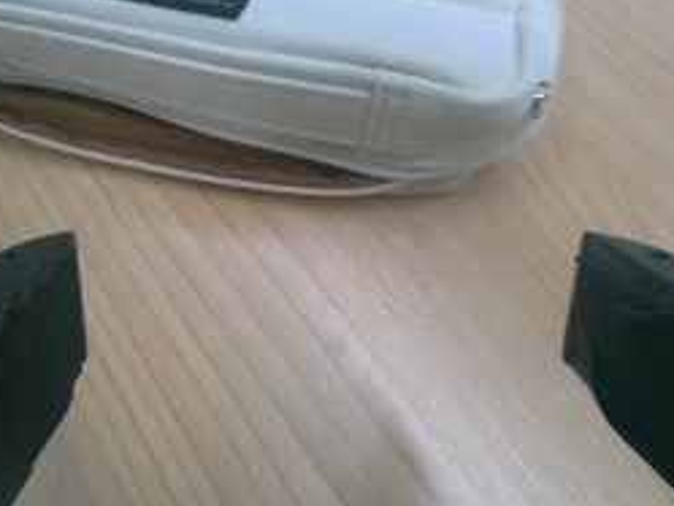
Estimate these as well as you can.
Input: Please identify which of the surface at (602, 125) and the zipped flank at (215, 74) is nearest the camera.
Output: zipped flank at (215, 74)
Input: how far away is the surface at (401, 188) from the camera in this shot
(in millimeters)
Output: 189
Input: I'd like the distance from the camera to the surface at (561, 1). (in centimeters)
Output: 24.0
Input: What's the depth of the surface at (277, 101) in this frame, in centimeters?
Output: 15.8
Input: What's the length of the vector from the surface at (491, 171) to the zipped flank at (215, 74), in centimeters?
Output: 9.8
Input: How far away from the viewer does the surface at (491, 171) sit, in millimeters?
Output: 201
